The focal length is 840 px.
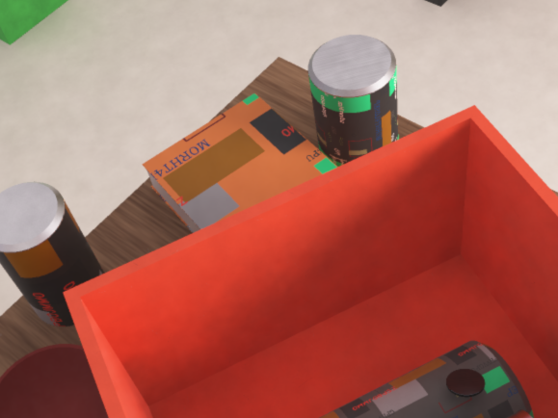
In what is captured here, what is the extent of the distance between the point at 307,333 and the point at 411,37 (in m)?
1.358

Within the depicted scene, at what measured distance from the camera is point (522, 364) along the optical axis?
63.7 centimetres

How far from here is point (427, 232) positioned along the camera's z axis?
65.3cm

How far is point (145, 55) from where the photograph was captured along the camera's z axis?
1993 mm

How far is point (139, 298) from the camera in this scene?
55.2cm

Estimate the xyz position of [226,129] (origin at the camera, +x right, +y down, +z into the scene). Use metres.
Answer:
(-0.048, -0.074, 0.781)

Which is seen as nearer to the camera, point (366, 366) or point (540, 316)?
point (540, 316)

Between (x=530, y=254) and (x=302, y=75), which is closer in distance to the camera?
(x=530, y=254)

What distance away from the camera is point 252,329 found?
0.643 m

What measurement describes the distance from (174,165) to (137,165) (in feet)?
3.435

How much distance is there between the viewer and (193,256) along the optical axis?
1.790 ft

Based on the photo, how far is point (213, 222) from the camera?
71.9cm

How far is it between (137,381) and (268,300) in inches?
4.49

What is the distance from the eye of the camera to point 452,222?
659 millimetres

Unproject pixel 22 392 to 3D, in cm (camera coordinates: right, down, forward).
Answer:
(-20.3, 14.6, 66.9)

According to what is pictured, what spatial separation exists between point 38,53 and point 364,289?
5.197ft

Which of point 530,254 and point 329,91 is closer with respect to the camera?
point 530,254
